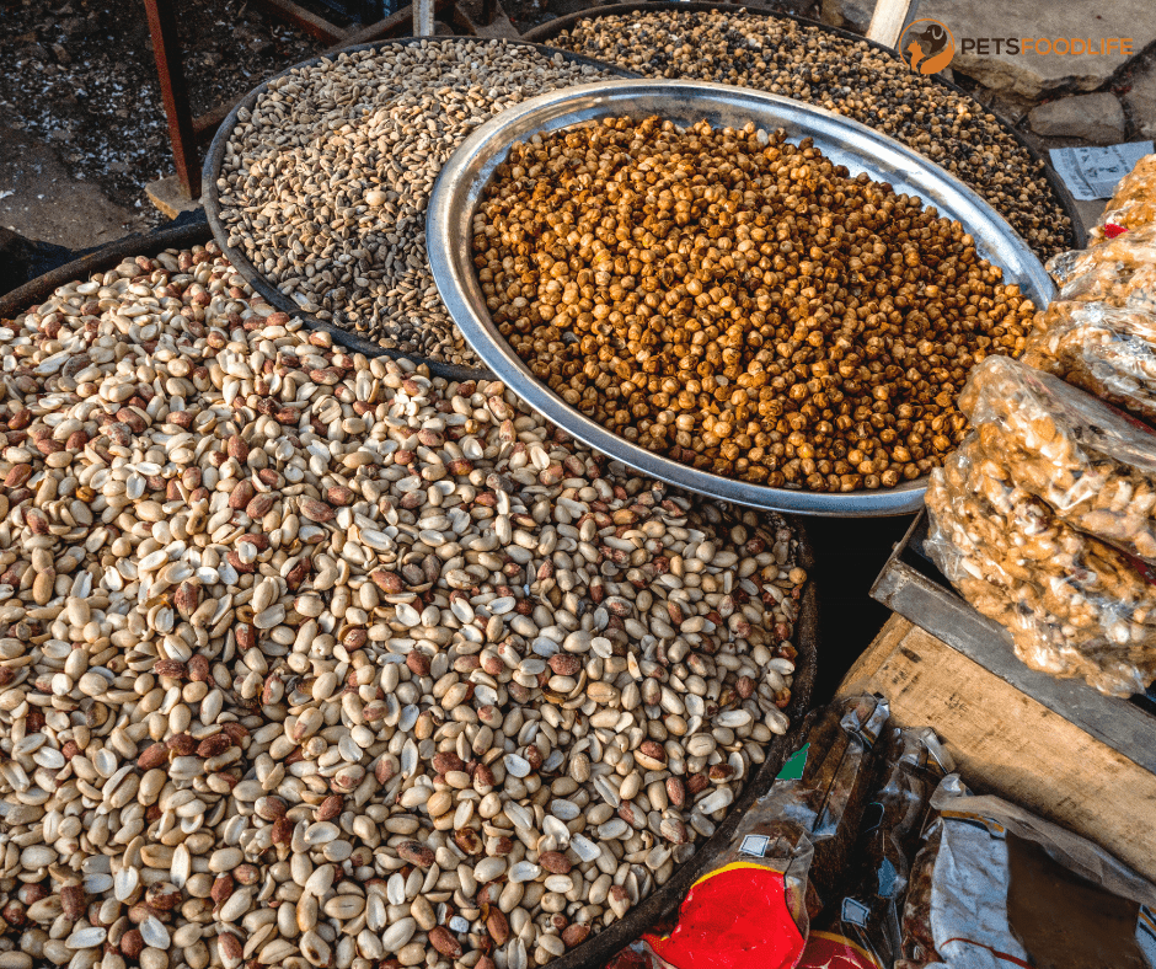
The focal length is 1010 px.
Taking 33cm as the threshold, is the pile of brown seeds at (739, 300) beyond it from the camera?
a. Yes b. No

a

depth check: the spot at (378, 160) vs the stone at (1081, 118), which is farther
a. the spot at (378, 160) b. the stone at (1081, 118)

b

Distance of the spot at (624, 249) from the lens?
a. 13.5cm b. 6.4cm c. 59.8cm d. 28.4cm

c

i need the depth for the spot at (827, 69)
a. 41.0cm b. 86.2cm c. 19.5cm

b

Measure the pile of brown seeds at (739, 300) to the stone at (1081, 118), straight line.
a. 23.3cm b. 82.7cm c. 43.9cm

b

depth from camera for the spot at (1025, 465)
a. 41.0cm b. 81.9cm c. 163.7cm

a

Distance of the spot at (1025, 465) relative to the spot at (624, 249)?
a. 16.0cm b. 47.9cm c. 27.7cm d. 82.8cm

c

